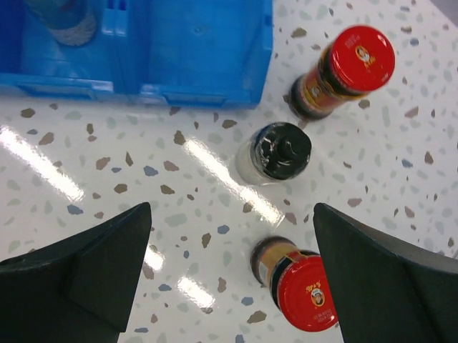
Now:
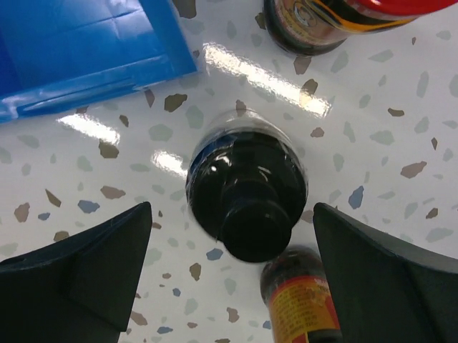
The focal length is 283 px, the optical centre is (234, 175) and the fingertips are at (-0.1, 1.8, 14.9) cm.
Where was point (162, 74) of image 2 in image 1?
[243, 100]
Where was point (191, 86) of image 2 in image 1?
[241, 118]
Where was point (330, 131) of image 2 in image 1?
[311, 165]
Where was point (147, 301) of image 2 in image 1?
[162, 256]
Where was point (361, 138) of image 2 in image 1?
[327, 175]
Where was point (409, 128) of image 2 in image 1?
[353, 176]
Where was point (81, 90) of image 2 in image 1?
[191, 93]
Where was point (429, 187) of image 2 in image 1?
[363, 216]
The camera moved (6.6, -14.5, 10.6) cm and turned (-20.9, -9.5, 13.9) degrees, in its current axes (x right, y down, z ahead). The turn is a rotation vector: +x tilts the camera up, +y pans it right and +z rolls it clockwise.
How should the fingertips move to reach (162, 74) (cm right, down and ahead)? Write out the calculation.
In image 1: (243, 100)
Lens distortion: small
Without the rotation = (243, 100) rotated by (20.9, 9.5, -13.9) degrees = (260, -36)
Disparity in y = -36 − 74 = -110 px
Pixels from centre = -36 − 175 = -211 px
Depth = (focal length × move down − pixels from centre × move ahead) / disparity = (283 × (-14.5) − (-211) × 10.6) / (-110) = (-4103.5 − (-2236.6)) / (-110) = -1866.9 / (-110) = 17.0 cm
Right of the camera = (x − centre x) × depth / focal length = (162 − 234) × 17.0 / 283 = -4.3 cm
Down from the camera = (y − centre y) × depth / focal length = (74 − 175) × 17.0 / 283 = -6.1 cm
From the fingertips = (right, down, depth) − fingertips = (-4.3, -6.1, 17.0) − (-0.1, 1.8, 14.9) = (-4.2, -7.9, 2.1) cm
Between the fingers? no
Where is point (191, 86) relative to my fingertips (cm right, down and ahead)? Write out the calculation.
In image 1: (241, 118)
Lens distortion: small
Without the rotation = (241, 118) rotated by (20.9, 9.5, -13.9) degrees = (263, -11)
Disparity in y = -11 − 86 = -97 px
Pixels from centre = -11 − 175 = -186 px
Depth = (focal length × move down − pixels from centre × move ahead) / disparity = (283 × (-14.5) − (-186) × 10.6) / (-97) = (-4103.5 − (-1971.6)) / (-97) = -2131.9 / (-97) = 22.0 cm
Right of the camera = (x − centre x) × depth / focal length = (191 − 234) × 22.0 / 283 = -3.3 cm
Down from the camera = (y − centre y) × depth / focal length = (86 − 175) × 22.0 / 283 = -6.9 cm
From the fingertips = (right, down, depth) − fingertips = (-3.3, -6.9, 22.0) − (-0.1, 1.8, 14.9) = (-3.2, -8.7, 7.1) cm
Between the fingers? no
